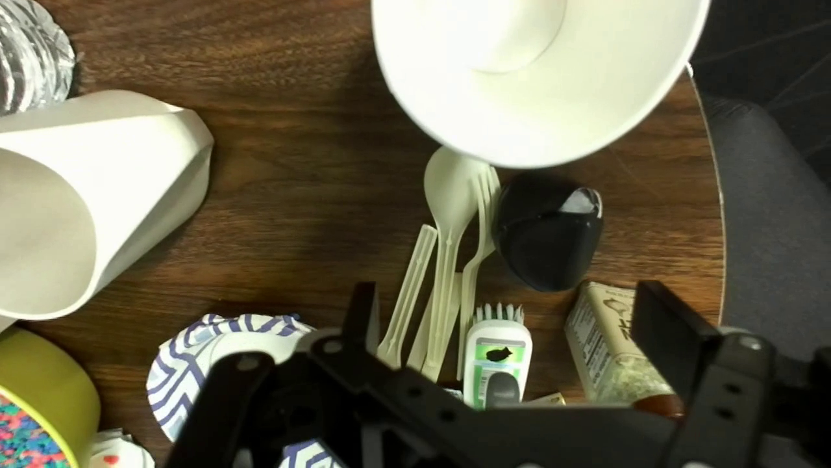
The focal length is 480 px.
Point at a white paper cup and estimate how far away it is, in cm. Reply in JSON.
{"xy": [539, 97], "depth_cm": 19.1}
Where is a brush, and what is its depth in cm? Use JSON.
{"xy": [498, 357], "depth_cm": 28.6}
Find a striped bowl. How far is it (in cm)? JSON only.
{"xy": [172, 383], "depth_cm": 30.8}
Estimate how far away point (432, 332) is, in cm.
30.4
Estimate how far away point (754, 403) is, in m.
0.088
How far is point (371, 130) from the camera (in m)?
0.259
